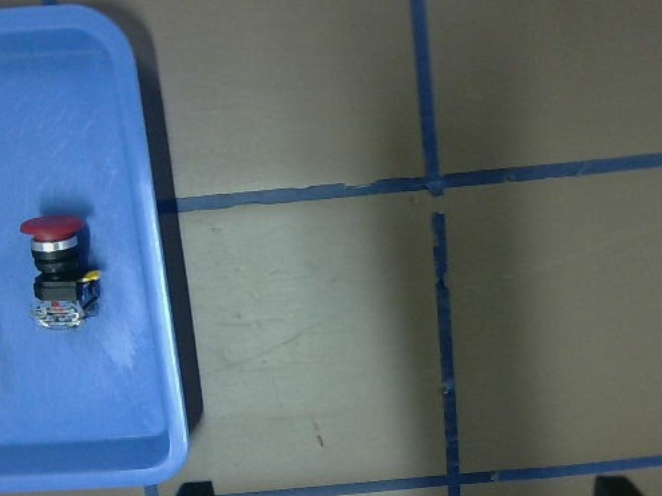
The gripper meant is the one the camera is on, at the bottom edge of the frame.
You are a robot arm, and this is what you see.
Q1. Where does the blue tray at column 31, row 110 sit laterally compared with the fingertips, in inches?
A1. My estimate is 8.4 in left.

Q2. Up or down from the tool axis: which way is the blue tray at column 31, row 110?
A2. It's up.

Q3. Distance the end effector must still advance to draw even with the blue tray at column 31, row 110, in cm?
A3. That'd be 24.4 cm.

